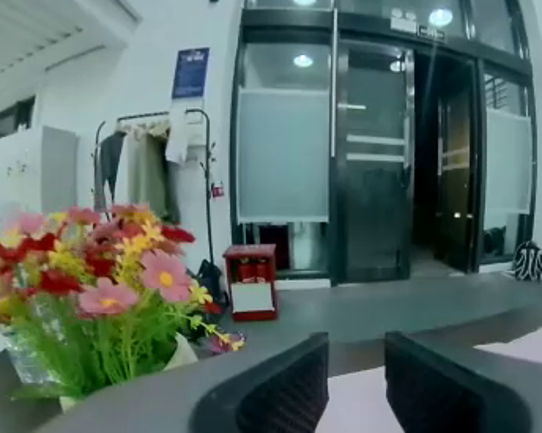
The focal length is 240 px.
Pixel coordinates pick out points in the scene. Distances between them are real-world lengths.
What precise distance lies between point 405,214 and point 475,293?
1.03 metres

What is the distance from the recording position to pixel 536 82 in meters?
1.45

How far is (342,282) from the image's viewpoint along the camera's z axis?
7.288 feet

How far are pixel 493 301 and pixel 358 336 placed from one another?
128.7 centimetres

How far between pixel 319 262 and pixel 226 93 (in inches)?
69.82

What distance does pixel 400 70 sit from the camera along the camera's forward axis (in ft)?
6.22

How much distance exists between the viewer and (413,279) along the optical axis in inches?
83.46

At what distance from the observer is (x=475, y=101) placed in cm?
174.8

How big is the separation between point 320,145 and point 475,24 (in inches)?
97.50

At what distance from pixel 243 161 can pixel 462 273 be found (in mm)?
2628

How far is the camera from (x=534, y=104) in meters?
1.54

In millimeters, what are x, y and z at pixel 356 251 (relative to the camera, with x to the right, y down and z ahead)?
(816, 346, 2199)

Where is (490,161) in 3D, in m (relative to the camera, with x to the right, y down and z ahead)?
(2.368, -0.647, 1.851)

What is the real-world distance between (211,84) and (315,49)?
106.7 centimetres

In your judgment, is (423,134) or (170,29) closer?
(170,29)

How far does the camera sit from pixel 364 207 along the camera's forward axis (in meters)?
2.13

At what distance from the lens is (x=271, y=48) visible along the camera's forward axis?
2.15 metres

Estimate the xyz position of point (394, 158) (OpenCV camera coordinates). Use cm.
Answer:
(114.4, -57.2, 201.4)

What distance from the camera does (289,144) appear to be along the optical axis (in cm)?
220.8

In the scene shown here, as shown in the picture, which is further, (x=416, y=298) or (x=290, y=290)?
(x=290, y=290)
